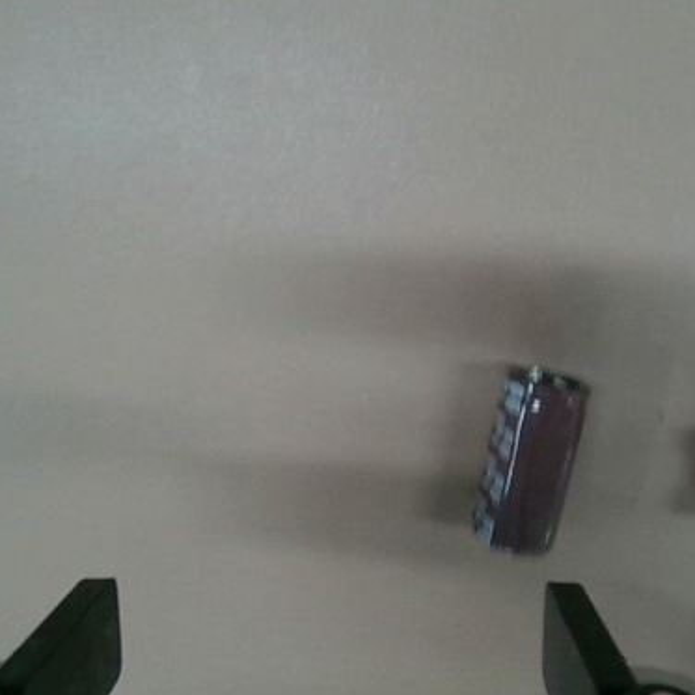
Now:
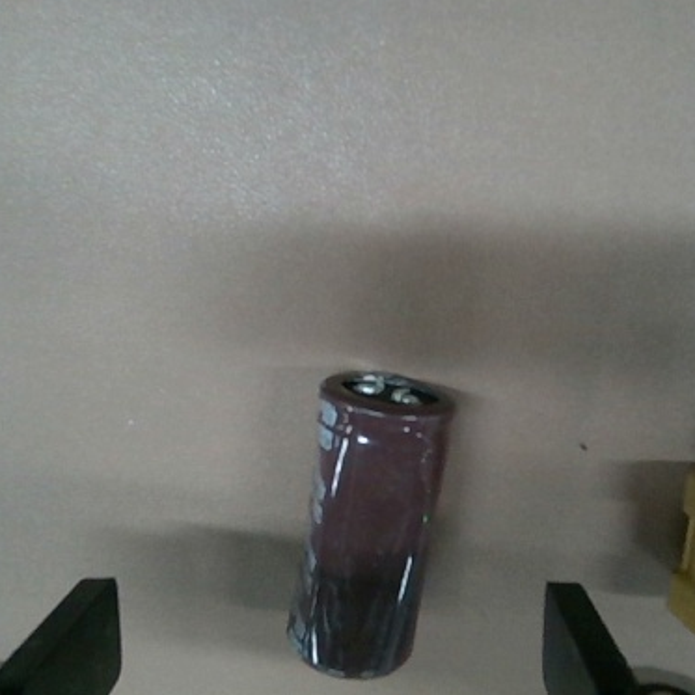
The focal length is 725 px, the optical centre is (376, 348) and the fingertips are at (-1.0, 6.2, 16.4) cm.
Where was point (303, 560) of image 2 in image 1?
[486, 487]
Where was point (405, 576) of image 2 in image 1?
[557, 495]
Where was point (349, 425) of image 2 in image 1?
[530, 400]
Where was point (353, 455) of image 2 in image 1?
[532, 420]
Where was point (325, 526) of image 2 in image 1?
[514, 463]
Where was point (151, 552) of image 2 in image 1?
[372, 485]
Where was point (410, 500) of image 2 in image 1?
[564, 447]
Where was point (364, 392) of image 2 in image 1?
[534, 378]
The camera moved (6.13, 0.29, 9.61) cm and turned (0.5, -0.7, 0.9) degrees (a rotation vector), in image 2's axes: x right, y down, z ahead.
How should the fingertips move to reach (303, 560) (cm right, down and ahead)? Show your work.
Same point in image 1: (486, 487)
Lens distortion: small
Without the rotation = (486, 487) rotated by (-0.5, 0.7, -0.9) degrees = (498, 492)
Parallax in x = 498 − 303 = 195 px
Pixels from centre = 498 − 376 = 122 px
Depth = (focal length × move right − pixels from centre × move ahead) ÷ parallax = (725 × 6.13 − 122 × 9.61) ÷ 195 = (4444.25 − 1172.42) ÷ 195 = 3271.83 ÷ 195 = 16.8 cm
Right of the camera = (x − centre x) × depth ÷ focal length = (303 − 376) × 16.8 ÷ 725 = -1.7 cm
Down from the camera = (y − centre y) × depth ÷ focal length = (560 − 348) × 16.8 ÷ 725 = 4.9 cm
Offset = (right, down, depth) − fingertips = (-1.7, 4.9, 16.8) − (-1.0, 6.2, 16.4) = (-0.7, -1.3, 0.4) cm
Between the fingers? maybe
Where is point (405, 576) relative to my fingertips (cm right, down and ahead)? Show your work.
Same point in image 1: (557, 495)
Lens distortion: small
Without the rotation = (557, 495) rotated by (-0.5, 0.7, -0.9) degrees = (569, 499)
Parallax in x = 569 − 405 = 164 px
Pixels from centre = 569 − 376 = 193 px
Depth = (focal length × move right − pixels from centre × move ahead) ÷ parallax = (725 × 6.13 − 193 × 9.61) ÷ 164 = (4444.25 − 1854.73) ÷ 164 = 2589.52 ÷ 164 = 15.8 cm
Right of the camera = (x − centre x) × depth ÷ focal length = (405 − 376) × 15.8 ÷ 725 = 0.6 cm
Down from the camera = (y − centre y) × depth ÷ focal length = (576 − 348) × 15.8 ÷ 725 = 5.0 cm
Offset = (right, down, depth) − fingertips = (0.6, 5.0, 15.8) − (-1.0, 6.2, 16.4) = (1.6, -1.2, -0.6) cm
Between the fingers? maybe
